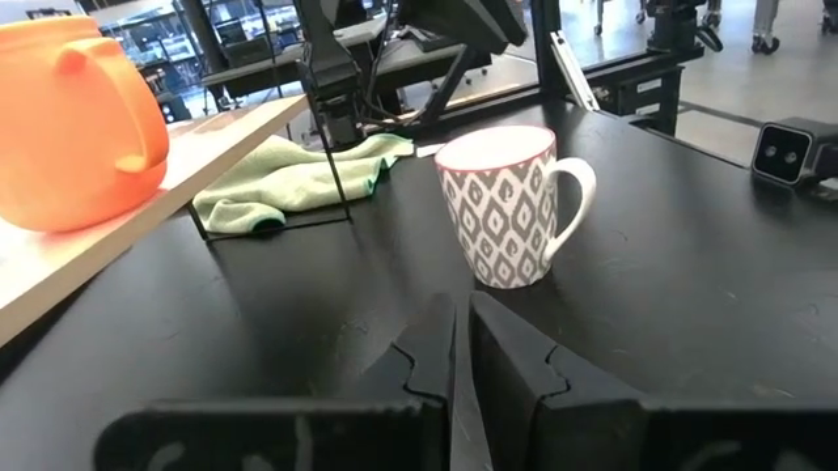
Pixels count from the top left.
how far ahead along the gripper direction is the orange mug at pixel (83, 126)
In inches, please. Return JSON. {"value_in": 4.0}
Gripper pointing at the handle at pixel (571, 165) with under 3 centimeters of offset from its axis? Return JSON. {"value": false}
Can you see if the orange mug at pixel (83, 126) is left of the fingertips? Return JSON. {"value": true}
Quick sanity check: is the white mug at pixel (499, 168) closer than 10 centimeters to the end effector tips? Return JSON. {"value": false}
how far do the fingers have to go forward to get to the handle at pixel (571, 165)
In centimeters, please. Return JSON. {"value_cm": 17.5}
